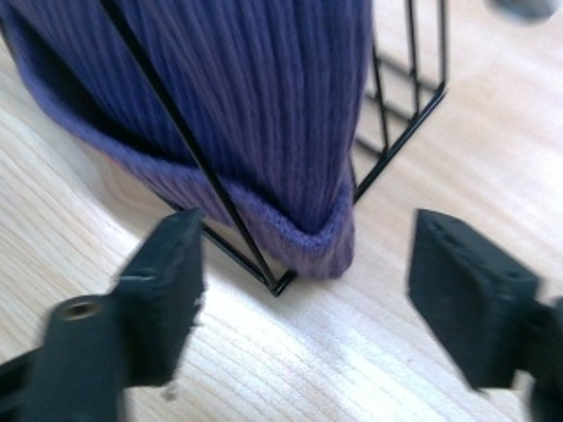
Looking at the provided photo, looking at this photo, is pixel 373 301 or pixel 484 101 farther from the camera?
pixel 484 101

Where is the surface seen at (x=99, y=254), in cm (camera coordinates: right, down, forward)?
(-8.6, 2.0, 17.9)

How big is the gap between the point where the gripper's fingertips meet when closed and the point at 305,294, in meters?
0.070

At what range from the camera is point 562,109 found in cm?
23.1

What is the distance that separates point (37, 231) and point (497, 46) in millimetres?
294

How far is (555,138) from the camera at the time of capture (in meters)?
0.221

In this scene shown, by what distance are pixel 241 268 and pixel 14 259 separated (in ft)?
0.350

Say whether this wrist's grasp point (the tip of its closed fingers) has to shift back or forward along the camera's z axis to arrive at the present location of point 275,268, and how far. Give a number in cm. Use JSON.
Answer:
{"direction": "forward", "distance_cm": 6.4}

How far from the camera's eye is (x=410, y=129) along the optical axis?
215 mm

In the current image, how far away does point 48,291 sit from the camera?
170 mm

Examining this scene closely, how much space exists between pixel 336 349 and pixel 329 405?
22 mm

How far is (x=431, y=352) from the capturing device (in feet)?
0.544

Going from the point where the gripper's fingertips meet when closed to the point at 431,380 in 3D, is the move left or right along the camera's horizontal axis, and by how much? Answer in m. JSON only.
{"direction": "right", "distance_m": 0.056}

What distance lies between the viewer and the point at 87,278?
0.569ft

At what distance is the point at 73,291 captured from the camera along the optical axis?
171 mm

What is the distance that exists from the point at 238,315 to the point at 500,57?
0.758 feet

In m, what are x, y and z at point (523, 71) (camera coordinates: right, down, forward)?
(0.153, -0.089, 0.244)

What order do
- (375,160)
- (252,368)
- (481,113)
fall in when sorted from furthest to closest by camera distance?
1. (481,113)
2. (375,160)
3. (252,368)

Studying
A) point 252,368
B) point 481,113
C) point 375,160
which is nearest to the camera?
point 252,368

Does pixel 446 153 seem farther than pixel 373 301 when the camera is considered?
Yes

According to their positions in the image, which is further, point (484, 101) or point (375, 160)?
point (484, 101)

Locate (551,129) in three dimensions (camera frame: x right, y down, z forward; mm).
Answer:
(157, -48, 224)

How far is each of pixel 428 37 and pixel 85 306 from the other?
26.5 centimetres

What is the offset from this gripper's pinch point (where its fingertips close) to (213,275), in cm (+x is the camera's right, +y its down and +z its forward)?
(-3.8, 2.3, 6.4)

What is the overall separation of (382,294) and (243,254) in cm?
6.7

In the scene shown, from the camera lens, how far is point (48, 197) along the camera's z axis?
19.0 cm

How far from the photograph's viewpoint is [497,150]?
0.706 ft
